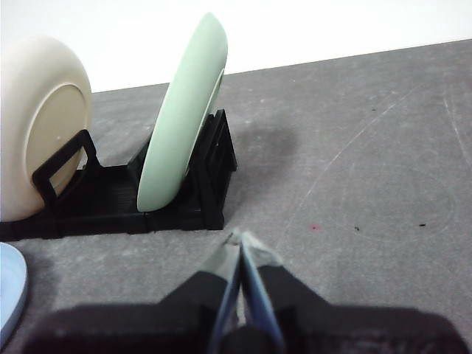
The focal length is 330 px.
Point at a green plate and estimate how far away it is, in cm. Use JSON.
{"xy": [185, 119], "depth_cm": 24.3}
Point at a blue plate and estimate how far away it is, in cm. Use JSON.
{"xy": [9, 291], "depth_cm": 29.3}
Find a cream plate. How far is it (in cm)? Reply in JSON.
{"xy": [40, 122], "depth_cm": 31.4}
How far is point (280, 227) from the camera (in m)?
0.313
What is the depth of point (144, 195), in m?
0.271
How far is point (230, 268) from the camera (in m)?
0.097
